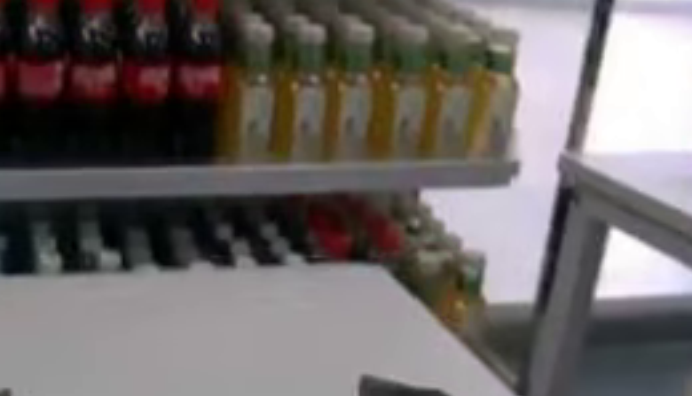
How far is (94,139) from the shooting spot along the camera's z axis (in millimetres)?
1131

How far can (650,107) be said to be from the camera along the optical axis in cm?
222.9

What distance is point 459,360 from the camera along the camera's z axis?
635mm

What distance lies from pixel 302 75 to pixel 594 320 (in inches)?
58.02

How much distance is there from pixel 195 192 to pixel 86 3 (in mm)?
285

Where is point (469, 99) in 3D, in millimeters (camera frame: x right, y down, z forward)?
(166, -139, 1313)

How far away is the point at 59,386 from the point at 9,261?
758mm

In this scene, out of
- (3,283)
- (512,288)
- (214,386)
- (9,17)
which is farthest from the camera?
(512,288)

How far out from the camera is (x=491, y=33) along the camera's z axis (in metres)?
1.34

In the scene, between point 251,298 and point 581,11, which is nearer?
point 251,298

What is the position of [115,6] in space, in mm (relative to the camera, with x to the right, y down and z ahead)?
(-310, -258, 1156)

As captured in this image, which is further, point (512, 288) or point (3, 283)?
point (512, 288)

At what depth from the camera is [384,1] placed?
1454mm

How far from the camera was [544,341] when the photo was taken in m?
1.28

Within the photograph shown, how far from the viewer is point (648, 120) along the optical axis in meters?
2.24

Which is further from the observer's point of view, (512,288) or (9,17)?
(512,288)

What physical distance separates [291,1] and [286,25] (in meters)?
0.19

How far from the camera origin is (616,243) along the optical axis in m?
2.41

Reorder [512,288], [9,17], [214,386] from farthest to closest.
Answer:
[512,288], [9,17], [214,386]

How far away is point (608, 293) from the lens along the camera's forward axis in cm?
245.8

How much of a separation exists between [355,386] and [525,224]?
4.947ft

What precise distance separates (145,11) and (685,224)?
26.59 inches

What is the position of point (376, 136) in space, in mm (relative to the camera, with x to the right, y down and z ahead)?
(36, -86, 1284)
